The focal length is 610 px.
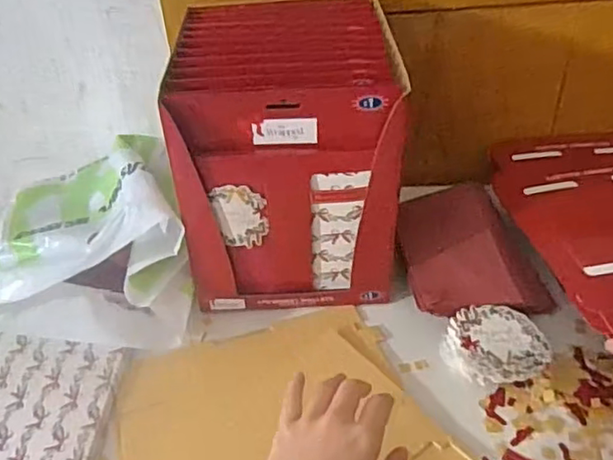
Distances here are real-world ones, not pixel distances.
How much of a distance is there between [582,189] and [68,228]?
0.551 meters

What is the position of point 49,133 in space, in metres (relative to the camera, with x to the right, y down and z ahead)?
(-0.347, -0.130, 0.816)

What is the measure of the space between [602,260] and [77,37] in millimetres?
631

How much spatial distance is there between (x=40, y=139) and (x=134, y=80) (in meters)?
0.181

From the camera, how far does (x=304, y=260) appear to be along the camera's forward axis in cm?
59.9

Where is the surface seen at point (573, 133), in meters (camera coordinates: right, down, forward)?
(0.341, -0.123, 0.796)

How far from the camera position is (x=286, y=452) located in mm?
371

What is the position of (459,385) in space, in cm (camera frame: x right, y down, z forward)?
(14.0, 14.3, 55.9)

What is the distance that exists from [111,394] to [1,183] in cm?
45.0

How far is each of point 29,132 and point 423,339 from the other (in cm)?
58.6

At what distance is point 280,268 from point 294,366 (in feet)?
0.319

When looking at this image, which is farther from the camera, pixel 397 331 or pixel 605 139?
pixel 605 139

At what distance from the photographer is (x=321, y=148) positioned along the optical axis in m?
0.532

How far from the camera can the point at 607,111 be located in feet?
2.576

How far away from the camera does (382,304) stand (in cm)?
64.0

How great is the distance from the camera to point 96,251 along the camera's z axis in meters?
0.569

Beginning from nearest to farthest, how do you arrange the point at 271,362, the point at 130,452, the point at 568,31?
the point at 130,452 < the point at 271,362 < the point at 568,31

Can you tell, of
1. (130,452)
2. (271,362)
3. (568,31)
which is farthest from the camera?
(568,31)

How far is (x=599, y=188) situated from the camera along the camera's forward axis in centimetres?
67.6

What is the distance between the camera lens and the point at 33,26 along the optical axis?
722 mm

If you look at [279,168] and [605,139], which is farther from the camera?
[605,139]

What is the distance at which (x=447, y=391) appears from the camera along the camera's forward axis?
55.4cm

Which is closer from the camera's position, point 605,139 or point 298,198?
point 298,198
